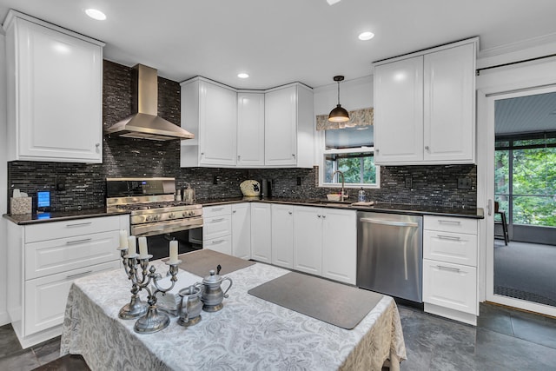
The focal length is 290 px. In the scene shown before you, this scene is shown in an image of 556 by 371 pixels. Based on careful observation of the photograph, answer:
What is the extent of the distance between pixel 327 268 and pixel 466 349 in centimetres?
147

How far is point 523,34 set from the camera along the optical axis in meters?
2.46

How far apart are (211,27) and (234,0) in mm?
438

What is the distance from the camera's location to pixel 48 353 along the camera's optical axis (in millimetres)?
2055

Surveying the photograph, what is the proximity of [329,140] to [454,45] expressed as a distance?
183 centimetres

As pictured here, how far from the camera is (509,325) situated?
2.42m

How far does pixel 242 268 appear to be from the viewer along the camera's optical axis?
149 cm

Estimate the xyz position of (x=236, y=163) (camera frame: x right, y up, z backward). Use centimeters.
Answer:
(-58, 31, -402)

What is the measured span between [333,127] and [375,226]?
1.63 meters

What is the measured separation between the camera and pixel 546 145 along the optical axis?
8.38 feet

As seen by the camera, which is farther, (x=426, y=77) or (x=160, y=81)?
(x=160, y=81)

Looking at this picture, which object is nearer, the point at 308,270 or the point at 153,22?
the point at 153,22

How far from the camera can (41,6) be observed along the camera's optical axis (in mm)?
2086

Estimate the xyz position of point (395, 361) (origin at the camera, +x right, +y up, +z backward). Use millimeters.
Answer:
(459, -687, -1112)

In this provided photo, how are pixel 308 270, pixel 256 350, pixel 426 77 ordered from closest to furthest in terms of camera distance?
pixel 256 350 < pixel 426 77 < pixel 308 270

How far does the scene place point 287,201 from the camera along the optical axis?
3.78 m

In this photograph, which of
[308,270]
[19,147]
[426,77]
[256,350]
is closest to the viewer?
[256,350]

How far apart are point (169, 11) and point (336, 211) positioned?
2.39m

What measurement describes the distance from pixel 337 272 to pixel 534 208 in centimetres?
197

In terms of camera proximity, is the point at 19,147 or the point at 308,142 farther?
the point at 308,142

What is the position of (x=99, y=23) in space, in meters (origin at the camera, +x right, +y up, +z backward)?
(-1.45, 1.31, -2.32)

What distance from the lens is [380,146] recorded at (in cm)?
307

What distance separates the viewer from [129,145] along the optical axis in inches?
127
